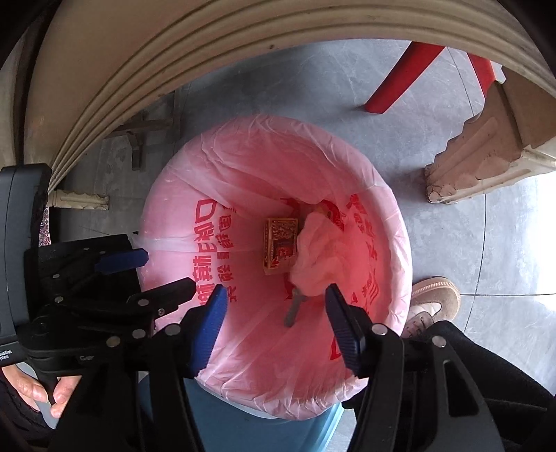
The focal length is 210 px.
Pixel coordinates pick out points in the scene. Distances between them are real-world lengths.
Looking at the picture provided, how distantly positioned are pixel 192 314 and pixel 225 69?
678mm

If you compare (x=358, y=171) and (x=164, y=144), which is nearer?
(x=358, y=171)

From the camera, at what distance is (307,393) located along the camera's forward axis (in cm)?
13.8

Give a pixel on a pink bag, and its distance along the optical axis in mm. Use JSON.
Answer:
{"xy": [195, 229], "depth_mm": 259}

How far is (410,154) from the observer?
32.5 cm

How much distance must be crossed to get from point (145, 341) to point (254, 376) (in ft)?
0.534

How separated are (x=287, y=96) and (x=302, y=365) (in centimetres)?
50.5

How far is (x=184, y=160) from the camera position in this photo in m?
0.176

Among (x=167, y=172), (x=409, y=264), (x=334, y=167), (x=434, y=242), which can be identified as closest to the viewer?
(x=409, y=264)

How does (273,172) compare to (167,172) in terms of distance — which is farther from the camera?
(273,172)

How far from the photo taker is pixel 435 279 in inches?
11.31

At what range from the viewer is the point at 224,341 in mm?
232

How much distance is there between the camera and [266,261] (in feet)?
1.222

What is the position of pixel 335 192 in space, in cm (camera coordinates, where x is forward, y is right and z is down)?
(17.1, 5.0, -3.5)

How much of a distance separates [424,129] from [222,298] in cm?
45.1

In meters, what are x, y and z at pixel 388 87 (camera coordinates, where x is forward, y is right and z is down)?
(0.257, 0.189, -0.246)

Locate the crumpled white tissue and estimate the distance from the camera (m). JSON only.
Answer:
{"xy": [318, 259], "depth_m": 0.307}

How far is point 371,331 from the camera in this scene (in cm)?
7.1

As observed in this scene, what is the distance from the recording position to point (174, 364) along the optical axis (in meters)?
0.055
